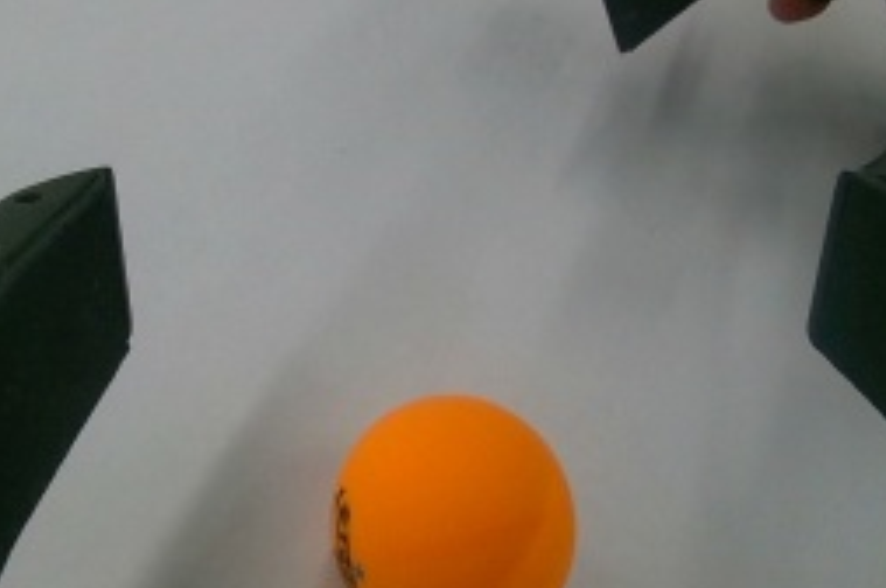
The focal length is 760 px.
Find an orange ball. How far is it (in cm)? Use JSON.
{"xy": [453, 509], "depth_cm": 11.0}
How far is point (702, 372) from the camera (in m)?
0.180
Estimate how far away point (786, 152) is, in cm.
24.1
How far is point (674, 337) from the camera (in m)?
0.185
